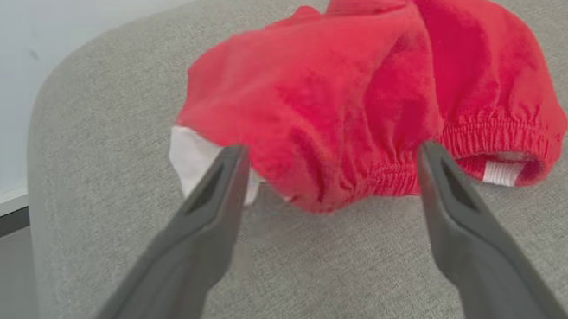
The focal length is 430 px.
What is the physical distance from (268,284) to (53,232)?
0.117 metres

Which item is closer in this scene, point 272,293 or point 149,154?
point 272,293

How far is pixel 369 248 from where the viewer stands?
0.667 feet

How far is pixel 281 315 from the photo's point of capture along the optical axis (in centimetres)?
19.2

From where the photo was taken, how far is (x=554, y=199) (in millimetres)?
209

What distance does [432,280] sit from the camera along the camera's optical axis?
19.1cm

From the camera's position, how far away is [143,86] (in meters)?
0.277

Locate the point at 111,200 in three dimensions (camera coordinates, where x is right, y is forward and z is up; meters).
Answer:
(-0.088, 0.236, -0.021)

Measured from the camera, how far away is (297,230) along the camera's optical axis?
213 mm

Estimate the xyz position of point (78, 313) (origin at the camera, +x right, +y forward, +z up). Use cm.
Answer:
(-9.2, 20.8, -7.0)

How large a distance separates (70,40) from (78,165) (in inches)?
13.27

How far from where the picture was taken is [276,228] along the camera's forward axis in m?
0.215

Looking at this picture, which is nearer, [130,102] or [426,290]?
[426,290]

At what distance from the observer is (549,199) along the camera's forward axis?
8.22 inches

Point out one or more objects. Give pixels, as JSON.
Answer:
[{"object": "white panel", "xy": [194, 156]}]

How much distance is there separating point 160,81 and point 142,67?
0.019m

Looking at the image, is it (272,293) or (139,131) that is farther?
(139,131)

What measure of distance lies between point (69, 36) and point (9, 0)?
0.221 feet
